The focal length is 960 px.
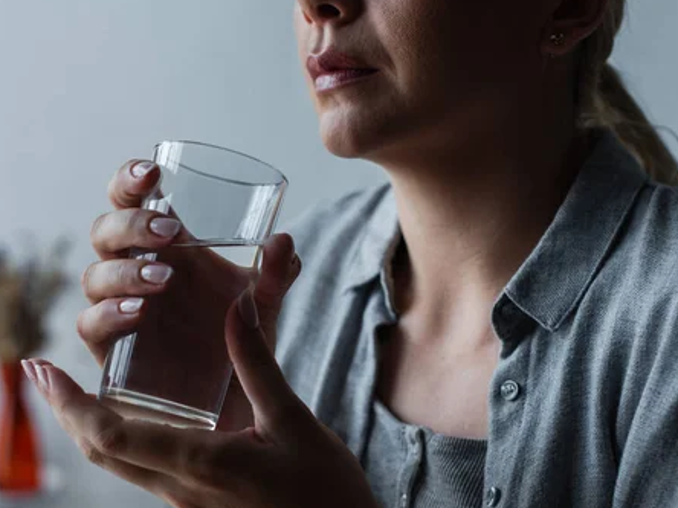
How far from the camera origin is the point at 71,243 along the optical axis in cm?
284

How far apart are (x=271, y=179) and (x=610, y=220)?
47cm

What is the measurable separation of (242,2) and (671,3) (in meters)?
1.18

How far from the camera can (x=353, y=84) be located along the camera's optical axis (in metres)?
1.02

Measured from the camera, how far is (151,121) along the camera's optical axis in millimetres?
2833

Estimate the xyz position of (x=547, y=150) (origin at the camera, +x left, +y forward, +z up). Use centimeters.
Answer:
(-26, 118, 13)

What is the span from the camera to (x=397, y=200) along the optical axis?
1248mm

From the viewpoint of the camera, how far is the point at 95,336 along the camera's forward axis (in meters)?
0.90

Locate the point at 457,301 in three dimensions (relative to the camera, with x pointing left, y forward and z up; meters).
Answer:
(-0.15, 1.24, -0.06)

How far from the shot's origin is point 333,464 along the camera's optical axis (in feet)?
2.74

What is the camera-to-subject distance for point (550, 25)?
1.13 m

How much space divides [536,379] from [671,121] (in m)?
1.31

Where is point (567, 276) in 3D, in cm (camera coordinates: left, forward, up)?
(-26, 111, -3)

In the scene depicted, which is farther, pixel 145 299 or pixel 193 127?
pixel 193 127

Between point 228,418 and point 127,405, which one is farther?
point 228,418

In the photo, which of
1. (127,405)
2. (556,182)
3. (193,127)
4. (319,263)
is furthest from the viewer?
(193,127)

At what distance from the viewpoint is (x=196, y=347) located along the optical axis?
2.82 ft

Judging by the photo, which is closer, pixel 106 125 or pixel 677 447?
pixel 677 447

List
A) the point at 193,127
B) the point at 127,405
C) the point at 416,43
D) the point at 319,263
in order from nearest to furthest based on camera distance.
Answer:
the point at 127,405 < the point at 416,43 < the point at 319,263 < the point at 193,127

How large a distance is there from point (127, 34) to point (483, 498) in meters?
2.10

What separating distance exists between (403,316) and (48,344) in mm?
1598

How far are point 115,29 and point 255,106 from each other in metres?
0.48

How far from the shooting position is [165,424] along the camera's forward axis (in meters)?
0.78
